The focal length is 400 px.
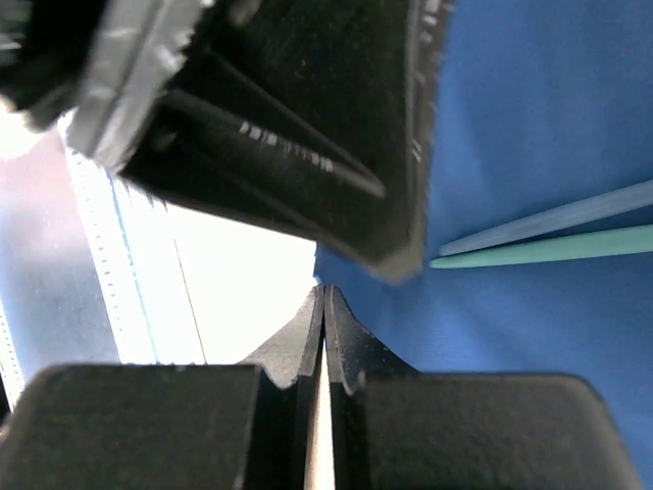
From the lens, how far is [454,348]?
18.2cm

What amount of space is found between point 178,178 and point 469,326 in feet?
0.47

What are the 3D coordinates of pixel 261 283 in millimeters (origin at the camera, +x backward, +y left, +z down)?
(-248, 41, 20)

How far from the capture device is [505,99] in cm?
15.2

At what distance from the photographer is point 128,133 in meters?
0.07

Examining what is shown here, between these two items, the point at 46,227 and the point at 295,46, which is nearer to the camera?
the point at 295,46

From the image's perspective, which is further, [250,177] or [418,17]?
[250,177]

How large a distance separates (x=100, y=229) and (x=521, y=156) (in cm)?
34.0

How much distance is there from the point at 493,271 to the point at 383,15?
0.408ft

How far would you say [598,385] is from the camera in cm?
15.1

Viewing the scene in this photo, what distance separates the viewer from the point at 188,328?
303 mm

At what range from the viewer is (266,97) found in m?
0.08

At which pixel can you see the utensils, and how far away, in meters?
(559,247), 0.150 meters

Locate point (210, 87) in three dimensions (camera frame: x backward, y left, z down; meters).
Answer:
(-0.077, 0.023, -0.032)

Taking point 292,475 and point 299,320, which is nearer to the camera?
point 292,475

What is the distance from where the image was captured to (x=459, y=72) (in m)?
0.16

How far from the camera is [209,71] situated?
0.08m
